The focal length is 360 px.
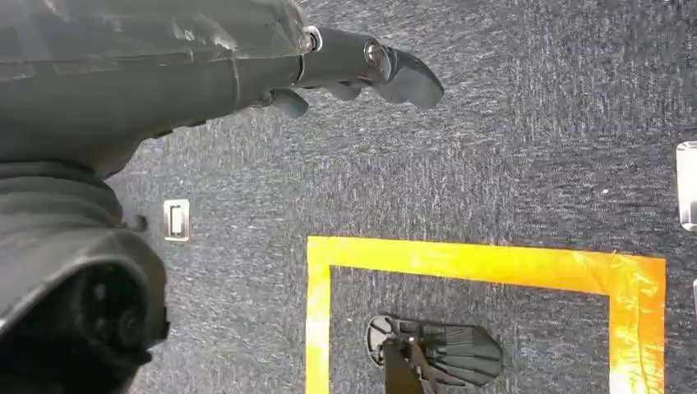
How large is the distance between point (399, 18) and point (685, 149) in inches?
18.46

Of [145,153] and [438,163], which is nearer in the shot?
[438,163]

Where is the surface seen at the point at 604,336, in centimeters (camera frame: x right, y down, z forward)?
(34.3, 18.3, 47.1)

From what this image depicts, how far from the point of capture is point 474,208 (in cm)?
56.7

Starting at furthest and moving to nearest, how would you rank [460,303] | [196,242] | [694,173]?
[196,242] → [460,303] → [694,173]

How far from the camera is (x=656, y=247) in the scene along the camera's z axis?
1.459 feet

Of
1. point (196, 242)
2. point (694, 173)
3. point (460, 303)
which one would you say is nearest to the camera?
point (694, 173)

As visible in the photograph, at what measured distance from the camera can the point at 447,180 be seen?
0.592m

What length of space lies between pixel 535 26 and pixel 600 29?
3.27 inches

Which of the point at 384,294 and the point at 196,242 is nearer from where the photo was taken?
the point at 384,294

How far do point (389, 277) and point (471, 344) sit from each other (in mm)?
173

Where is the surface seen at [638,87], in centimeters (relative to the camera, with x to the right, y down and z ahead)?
(38.0, -14.7, 46.2)

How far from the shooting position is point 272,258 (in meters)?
0.812

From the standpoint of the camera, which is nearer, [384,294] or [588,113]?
[588,113]

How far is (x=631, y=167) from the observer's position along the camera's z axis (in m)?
0.461

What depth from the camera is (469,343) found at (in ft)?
1.808

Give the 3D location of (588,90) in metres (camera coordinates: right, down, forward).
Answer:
(0.335, -0.151, 0.490)

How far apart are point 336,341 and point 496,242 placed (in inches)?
14.64

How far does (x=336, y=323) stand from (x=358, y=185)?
0.919 ft

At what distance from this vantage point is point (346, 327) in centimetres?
70.0

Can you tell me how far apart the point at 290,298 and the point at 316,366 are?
5.90 inches

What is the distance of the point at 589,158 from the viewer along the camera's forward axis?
48.6cm

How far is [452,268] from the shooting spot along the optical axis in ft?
1.920
